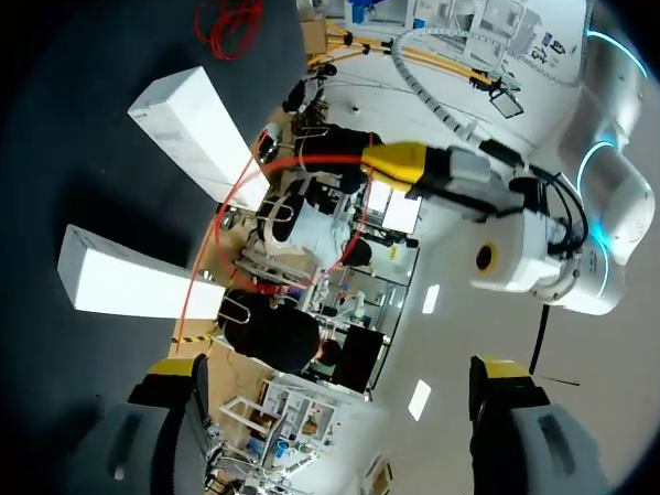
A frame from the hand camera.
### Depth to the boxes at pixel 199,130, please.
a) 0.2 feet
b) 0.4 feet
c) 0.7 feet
c)

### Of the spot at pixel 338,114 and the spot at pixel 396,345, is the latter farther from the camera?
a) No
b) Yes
b)

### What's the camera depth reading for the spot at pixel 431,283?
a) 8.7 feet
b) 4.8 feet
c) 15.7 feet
c)

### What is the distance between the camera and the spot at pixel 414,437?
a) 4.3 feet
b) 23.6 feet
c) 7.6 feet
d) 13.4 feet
c)

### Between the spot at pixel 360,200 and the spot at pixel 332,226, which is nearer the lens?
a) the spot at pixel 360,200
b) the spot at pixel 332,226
b)

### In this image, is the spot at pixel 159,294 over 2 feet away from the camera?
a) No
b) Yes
a)

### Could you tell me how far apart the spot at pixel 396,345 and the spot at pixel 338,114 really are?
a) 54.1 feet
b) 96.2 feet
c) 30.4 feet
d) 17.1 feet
d)

